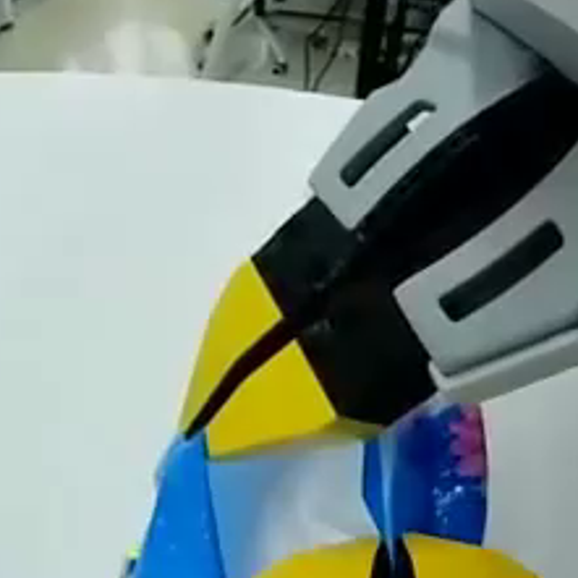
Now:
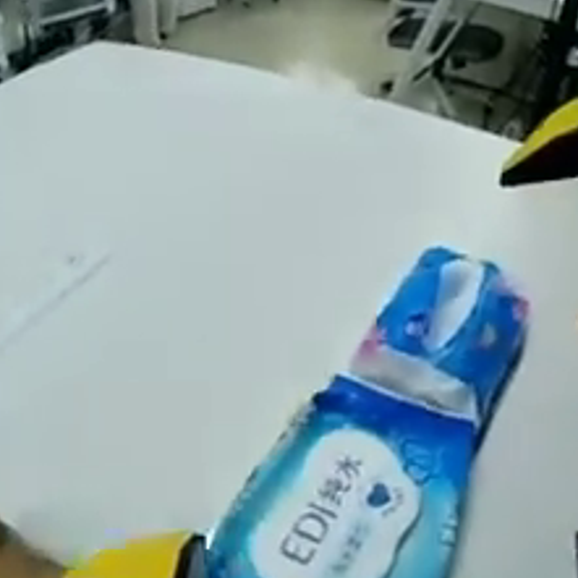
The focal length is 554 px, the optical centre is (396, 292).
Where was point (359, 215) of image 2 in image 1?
[156, 249]
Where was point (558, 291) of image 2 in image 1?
hidden
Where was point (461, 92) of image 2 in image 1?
[287, 25]
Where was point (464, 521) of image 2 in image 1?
out of view
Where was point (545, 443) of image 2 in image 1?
hidden
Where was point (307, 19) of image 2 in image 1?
out of view
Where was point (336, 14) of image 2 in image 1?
out of view
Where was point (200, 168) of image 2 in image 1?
out of view
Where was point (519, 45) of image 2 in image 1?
out of view
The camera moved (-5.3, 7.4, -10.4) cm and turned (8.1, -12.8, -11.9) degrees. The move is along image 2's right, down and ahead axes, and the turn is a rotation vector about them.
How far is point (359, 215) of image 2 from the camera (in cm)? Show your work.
Same point in image 1: (156, 249)
Lens distortion: too large to triangulate
Depth ≈ 54.7 cm
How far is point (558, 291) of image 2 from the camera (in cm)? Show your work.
Same point in image 1: hidden, so can't triangulate
Depth ≈ 49.4 cm
